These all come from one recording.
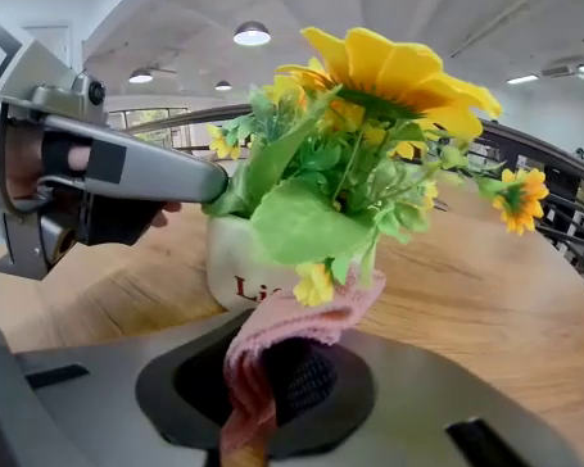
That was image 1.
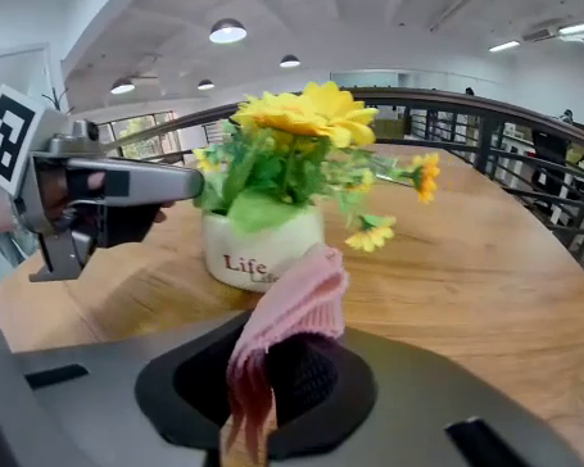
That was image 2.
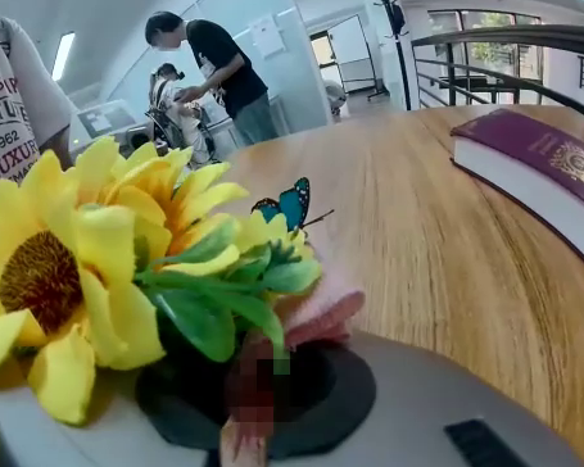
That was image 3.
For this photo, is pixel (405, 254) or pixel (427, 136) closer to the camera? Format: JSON {"result": "pixel (405, 254)"}
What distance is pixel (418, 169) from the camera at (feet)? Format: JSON {"result_ft": 0.7}
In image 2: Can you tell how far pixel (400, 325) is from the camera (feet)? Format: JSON {"result_ft": 0.5}
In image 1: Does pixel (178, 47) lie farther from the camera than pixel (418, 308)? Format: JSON {"result": true}
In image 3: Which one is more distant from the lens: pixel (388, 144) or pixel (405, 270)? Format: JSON {"result": "pixel (388, 144)"}
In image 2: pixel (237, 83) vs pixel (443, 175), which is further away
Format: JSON {"result": "pixel (237, 83)"}
